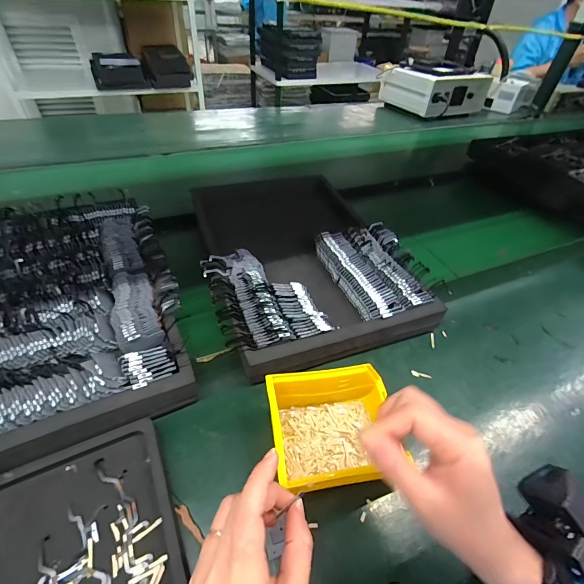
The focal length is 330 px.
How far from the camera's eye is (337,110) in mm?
2034

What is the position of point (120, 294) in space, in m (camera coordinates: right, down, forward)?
(-0.235, 0.004, 0.448)

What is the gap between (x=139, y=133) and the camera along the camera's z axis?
1674 millimetres

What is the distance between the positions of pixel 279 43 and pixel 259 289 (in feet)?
6.809

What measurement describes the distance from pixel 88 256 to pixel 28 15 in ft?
8.007

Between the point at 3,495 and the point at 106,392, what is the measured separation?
0.387 feet

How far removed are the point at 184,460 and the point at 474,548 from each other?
271 mm

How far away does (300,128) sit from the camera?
87.24 inches

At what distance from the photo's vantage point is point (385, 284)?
1.603 feet

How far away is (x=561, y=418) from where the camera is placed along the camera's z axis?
403 millimetres

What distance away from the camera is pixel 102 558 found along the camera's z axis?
28.0cm

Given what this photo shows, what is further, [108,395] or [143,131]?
[143,131]

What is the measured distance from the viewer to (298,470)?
345mm

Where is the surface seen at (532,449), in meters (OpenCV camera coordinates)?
(0.277, 0.182, 0.377)

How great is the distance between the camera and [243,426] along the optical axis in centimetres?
37.1

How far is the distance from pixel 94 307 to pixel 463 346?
20.35 inches

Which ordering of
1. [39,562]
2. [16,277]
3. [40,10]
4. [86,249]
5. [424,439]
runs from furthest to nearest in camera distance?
1. [40,10]
2. [86,249]
3. [16,277]
4. [39,562]
5. [424,439]

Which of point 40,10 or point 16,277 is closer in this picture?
point 16,277

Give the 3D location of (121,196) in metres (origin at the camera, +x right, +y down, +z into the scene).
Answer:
(-0.322, -0.179, 0.615)

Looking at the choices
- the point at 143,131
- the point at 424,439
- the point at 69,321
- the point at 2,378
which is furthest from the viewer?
the point at 143,131

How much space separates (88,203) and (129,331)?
0.334 metres

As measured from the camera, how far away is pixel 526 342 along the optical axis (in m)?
0.483
